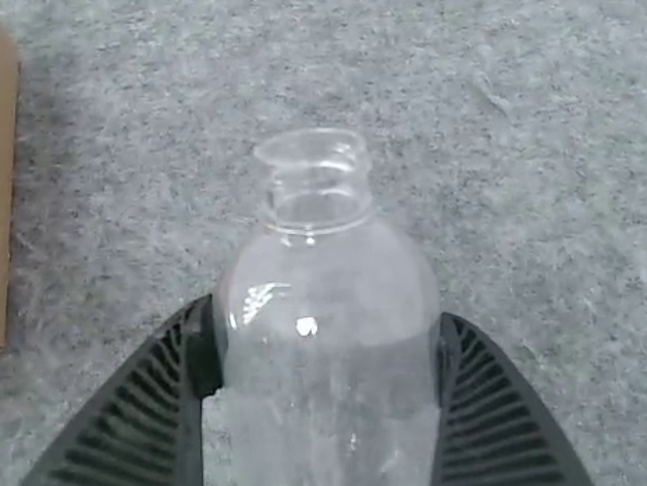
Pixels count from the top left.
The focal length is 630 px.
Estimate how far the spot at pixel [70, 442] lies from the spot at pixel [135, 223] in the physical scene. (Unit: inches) 6.9 in
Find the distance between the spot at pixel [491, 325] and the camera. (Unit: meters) 0.230 m
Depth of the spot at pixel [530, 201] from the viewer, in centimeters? 25.5 cm
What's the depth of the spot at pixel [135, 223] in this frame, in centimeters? 25.7 cm
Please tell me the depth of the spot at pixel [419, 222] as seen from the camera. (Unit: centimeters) 25.2 cm
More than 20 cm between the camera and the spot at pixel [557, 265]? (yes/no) yes
